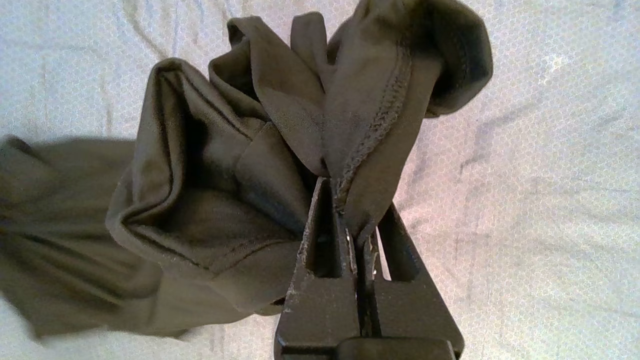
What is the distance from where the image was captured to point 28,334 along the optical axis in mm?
348

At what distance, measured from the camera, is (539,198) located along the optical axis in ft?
1.196

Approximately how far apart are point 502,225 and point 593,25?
24.7cm

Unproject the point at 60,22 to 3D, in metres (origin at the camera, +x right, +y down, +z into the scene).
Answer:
(-0.286, -0.178, 0.354)

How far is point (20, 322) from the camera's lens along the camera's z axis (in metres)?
0.343

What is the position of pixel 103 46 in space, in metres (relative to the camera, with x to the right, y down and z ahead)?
(-0.240, -0.152, 0.356)

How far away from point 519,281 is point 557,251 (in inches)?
2.22

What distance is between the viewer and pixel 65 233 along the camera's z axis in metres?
0.323

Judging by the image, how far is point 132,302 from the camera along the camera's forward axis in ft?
1.085

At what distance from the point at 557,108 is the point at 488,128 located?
0.084 metres

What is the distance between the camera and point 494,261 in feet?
1.183

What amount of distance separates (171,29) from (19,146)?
21.0cm

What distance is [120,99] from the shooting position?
1.171 ft

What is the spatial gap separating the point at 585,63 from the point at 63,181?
1.897 ft

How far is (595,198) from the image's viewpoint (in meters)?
0.366

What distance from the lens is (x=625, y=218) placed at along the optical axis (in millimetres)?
367

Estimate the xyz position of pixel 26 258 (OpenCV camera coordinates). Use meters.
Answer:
(-0.296, 0.076, 0.325)

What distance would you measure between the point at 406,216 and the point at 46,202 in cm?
37.3
